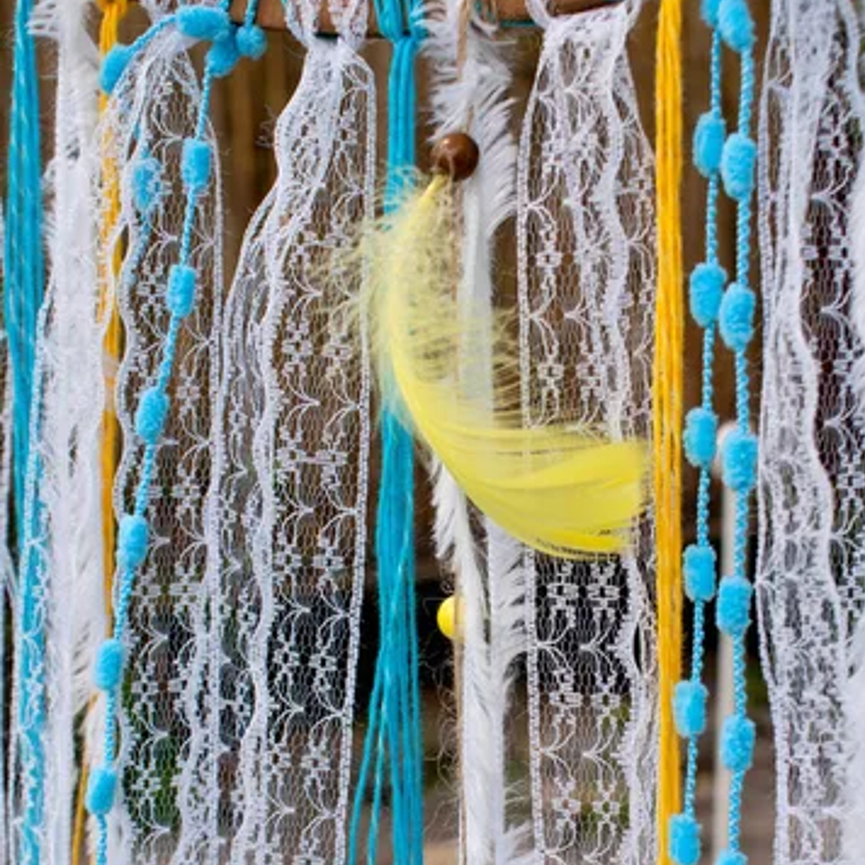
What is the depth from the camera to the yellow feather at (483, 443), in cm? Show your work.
Edge pixels: (374, 231), (619, 553)
Real size across the view: about 10.3 cm
Size in the image = sqrt((619 - 374)^2 + (553 - 231)^2) = 405 px
Focal length: about 4020 px
Distance from the camera = focal length * real size / size in the image = 4020 * 10.3 / 405 = 102.2 cm
